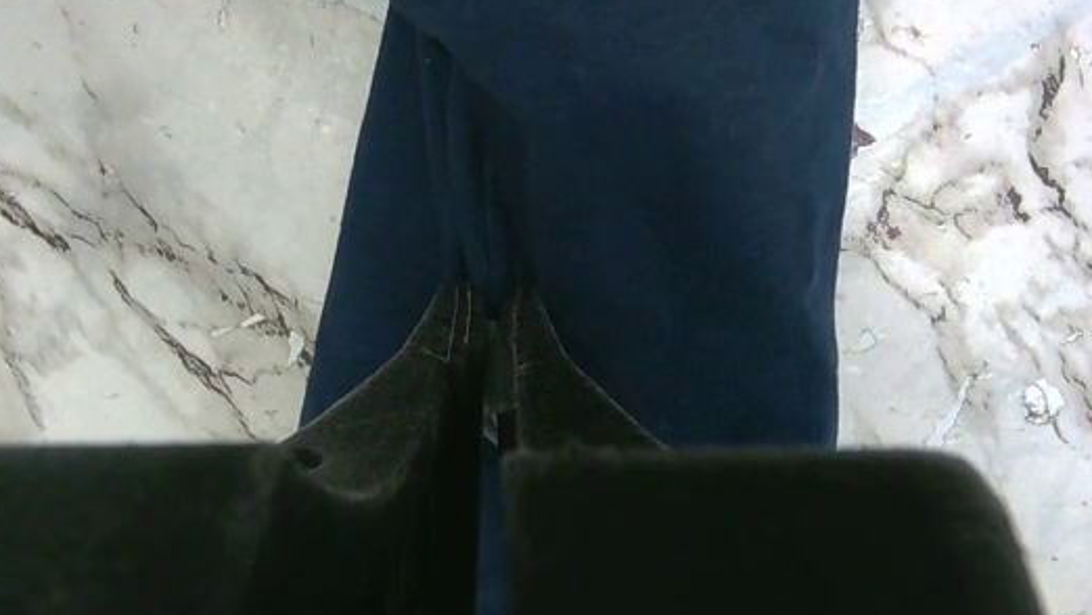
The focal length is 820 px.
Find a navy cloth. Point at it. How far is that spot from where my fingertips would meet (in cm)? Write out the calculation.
Where the fingertips would meet: at (497, 306), depth ≈ 14.9 cm
Navy cloth: at (609, 118), depth ≈ 12.6 cm
Ahead = object depth − fingertip depth = 12.6 − 14.9 = -2.3 cm
Right of the fingertips ≈ 1.8 cm
Down from the fingertips ≈ -3.2 cm
Distance = √(ahead² + right² + down²) = √((-2.3)² + 1.8² + (-3.2)²) = 4.3 cm
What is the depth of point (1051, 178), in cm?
14.3
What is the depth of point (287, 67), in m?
0.151
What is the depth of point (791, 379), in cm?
13.4
